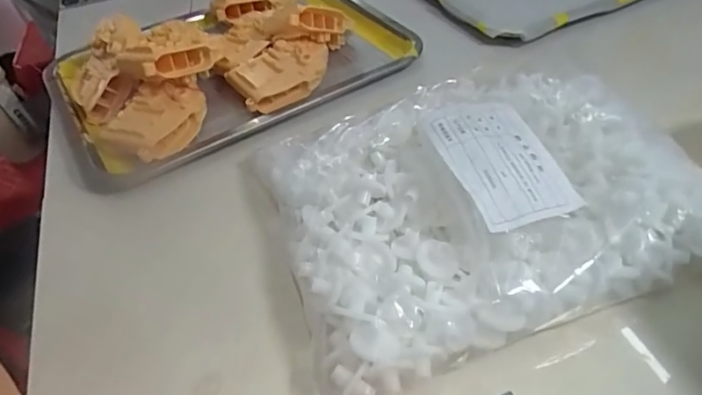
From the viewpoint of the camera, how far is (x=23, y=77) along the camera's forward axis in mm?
1241

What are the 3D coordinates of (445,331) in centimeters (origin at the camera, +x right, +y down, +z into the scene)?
(5.3, 7.5, 27.7)

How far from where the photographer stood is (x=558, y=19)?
53.8 centimetres

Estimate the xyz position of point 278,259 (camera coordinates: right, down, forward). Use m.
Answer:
(-0.052, 0.046, 0.376)

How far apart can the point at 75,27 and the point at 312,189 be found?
573 mm

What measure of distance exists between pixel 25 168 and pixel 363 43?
2.332 ft

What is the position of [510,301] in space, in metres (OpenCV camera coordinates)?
(0.093, 0.060, 0.282)

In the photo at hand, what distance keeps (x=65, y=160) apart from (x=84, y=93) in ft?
0.264

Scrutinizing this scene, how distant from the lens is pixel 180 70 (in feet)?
1.542

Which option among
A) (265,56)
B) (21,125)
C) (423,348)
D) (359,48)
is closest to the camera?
(423,348)

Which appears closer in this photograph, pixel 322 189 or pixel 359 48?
pixel 322 189

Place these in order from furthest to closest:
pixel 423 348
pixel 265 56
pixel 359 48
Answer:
pixel 359 48
pixel 265 56
pixel 423 348

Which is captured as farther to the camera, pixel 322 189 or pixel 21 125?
pixel 21 125

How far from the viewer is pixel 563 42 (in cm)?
57.1

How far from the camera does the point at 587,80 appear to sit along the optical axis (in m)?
0.387

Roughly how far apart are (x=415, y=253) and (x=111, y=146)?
328 millimetres

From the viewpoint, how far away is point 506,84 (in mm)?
422

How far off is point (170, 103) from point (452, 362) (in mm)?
348

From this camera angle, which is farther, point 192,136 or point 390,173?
point 192,136

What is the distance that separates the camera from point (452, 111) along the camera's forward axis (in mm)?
340

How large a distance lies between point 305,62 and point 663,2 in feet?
1.486

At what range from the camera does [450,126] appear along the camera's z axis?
33.3 cm

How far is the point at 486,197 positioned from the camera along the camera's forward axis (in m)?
0.302
